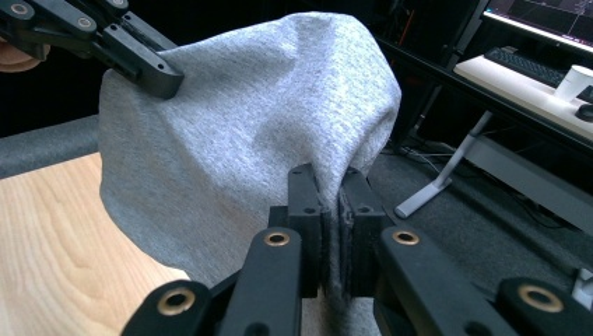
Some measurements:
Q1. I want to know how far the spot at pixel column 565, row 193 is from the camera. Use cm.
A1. 131.7 centimeters.

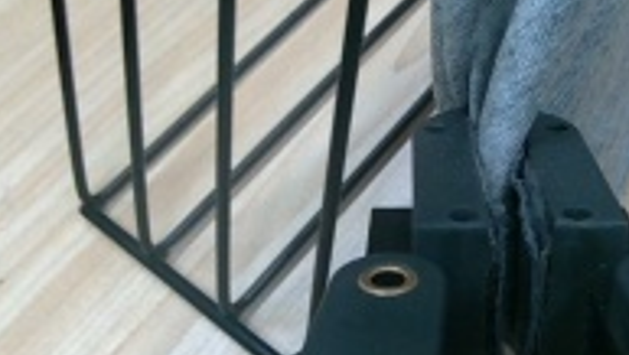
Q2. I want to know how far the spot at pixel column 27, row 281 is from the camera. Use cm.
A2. 22.5 centimeters.

